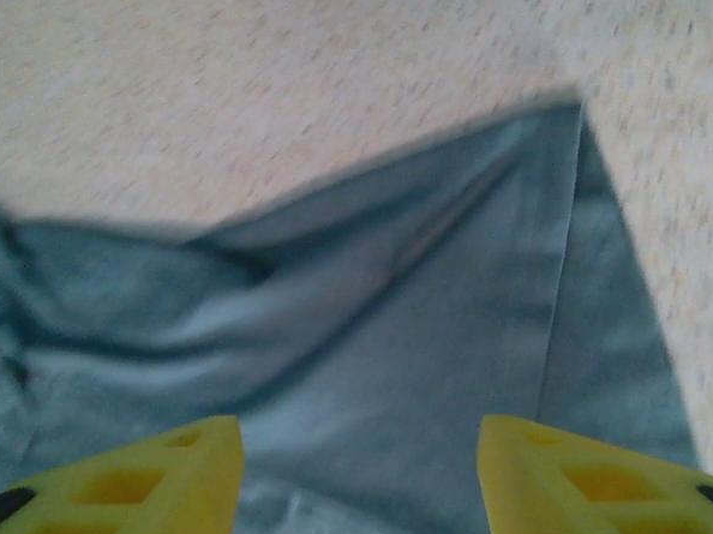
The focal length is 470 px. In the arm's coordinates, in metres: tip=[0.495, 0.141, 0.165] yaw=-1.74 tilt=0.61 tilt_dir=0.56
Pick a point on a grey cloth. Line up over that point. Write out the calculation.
Grey cloth: at (455, 282)
Where the gripper would land: (489, 328)
Error right in the picture ≈ -0.016 m
Error up in the picture ≈ 0.022 m
Picture right, in the arm's axes = (cos(yaw), sin(yaw)) = (cos(-1.74), sin(-1.74)) = (-0.168, -0.986)
Picture up, in the arm's axes = (-sin(yaw), cos(yaw)) = (0.986, -0.168)
Move = error right * picture right + error up * picture up = -0.016 * (-0.168, -0.986) + 0.022 * (0.986, -0.168) = (0.024, 0.012) m
New position = tip + move = (0.495, 0.141) + (0.024, 0.012) = (0.519, 0.153) m
Length of the move = sqrt(0.024^2 + 0.012^2) = 0.027 m
Already lined up (within 0.02 m)? 0.027 >= 0.02, so no
